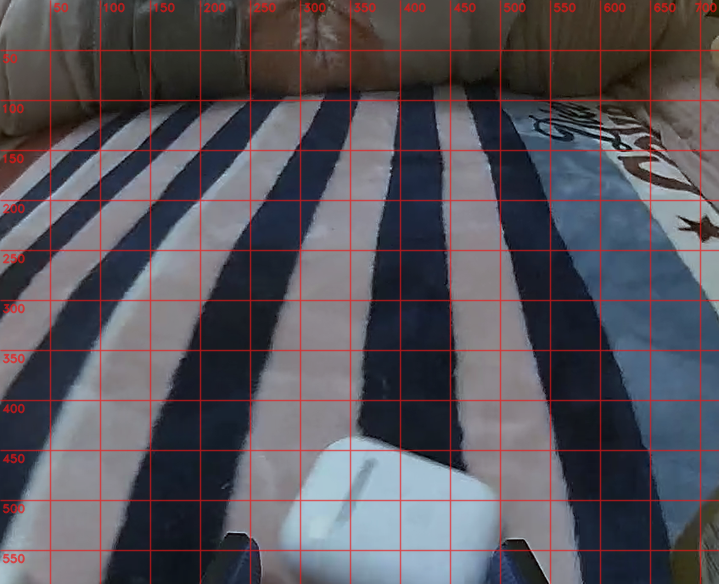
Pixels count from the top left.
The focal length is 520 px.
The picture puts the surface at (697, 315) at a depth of 201 millimetres.
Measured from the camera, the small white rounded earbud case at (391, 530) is 110 millimetres away.
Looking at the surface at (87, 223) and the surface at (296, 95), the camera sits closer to the surface at (87, 223).
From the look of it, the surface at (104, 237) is 262 millimetres from the camera.
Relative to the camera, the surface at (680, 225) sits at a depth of 272 millimetres.
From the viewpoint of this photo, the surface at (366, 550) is 106 millimetres away.
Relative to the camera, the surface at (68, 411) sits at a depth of 160 millimetres.
